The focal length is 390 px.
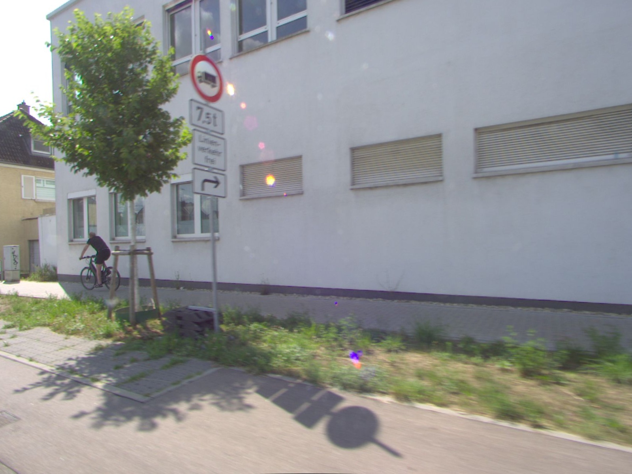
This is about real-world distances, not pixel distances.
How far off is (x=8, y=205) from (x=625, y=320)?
88.6ft

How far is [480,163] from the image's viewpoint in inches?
293

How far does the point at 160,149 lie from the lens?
6.43 m

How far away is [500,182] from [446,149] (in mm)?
1169

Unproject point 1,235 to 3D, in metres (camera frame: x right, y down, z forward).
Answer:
(-17.43, -0.09, 21.07)

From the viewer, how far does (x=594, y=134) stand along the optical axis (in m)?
6.56

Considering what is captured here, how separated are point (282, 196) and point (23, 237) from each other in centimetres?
2029

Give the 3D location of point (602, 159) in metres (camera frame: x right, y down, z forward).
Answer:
(4.69, -1.22, 6.51)

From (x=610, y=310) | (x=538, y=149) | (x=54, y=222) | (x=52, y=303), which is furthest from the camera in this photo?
(x=54, y=222)

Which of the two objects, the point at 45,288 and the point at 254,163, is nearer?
the point at 254,163

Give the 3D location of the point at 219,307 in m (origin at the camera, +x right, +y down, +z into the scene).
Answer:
(-1.88, 1.32, 7.47)

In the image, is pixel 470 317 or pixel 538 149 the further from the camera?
pixel 538 149

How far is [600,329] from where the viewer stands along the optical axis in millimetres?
5452

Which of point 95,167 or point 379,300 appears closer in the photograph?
point 95,167

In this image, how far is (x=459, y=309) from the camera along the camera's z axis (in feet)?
23.2

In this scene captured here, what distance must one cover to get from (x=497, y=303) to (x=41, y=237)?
23212 millimetres

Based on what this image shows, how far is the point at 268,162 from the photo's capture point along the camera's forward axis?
9896 mm

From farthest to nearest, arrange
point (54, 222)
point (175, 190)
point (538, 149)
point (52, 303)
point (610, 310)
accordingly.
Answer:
point (54, 222) > point (175, 190) > point (52, 303) > point (538, 149) > point (610, 310)

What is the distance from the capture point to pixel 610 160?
646 cm

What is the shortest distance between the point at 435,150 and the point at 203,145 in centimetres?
484

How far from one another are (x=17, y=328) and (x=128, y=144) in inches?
150

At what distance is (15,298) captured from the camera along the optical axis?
10333 millimetres

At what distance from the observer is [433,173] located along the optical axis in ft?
25.8
